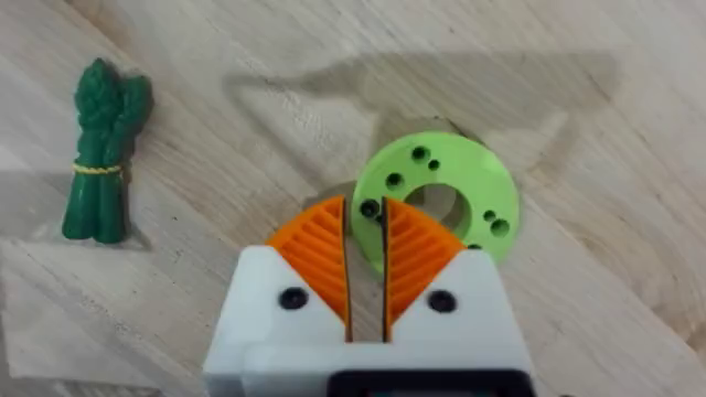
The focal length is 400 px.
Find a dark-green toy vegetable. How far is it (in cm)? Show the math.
Pixel: (102, 154)
Edge pixels: (96, 241), (117, 71)
Size in the image = sqrt((117 - 96)^2 + (241 - 71)^2) = 171 px
True size ≈ 9.5 cm
Depth = focal length * true size / size in the image = 400 * 9.5 / 171 = 22.2 cm
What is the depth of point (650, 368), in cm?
25.0
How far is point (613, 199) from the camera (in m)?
0.229
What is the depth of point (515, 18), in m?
0.211
